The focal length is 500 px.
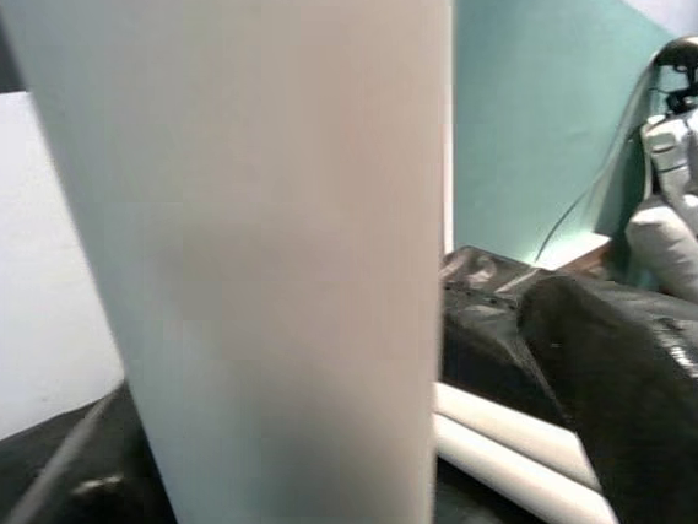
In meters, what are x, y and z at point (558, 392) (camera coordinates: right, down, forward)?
(0.038, 0.023, 0.090)

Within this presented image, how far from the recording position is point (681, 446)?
64 millimetres

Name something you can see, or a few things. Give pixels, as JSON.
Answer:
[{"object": "leg", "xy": [279, 273]}]

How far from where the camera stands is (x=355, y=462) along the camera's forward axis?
0.198ft

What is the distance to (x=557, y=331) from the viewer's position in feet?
0.289

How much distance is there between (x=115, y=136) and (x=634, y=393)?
73 millimetres

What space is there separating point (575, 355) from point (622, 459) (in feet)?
0.056

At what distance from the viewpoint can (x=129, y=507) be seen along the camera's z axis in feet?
0.193

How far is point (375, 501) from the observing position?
63 millimetres

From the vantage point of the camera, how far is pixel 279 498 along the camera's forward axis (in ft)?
0.203

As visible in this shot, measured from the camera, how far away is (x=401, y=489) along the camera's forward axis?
0.063 metres

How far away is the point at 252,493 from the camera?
61 mm

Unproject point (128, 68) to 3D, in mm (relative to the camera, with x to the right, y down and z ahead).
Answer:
(-20, -18, 45)
